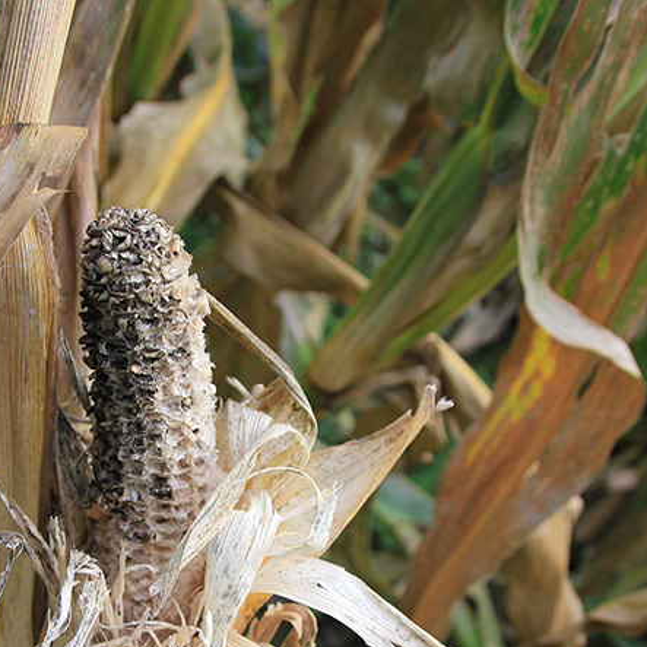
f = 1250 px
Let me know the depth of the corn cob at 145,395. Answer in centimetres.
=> 41.3 centimetres.
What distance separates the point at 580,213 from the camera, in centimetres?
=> 61.3 centimetres.
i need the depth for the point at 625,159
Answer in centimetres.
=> 59.9 centimetres.
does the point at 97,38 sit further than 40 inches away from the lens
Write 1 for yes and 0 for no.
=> 0
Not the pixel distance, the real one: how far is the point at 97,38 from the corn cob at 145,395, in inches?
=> 8.2 inches.
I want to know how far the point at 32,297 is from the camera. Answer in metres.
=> 0.402 metres.
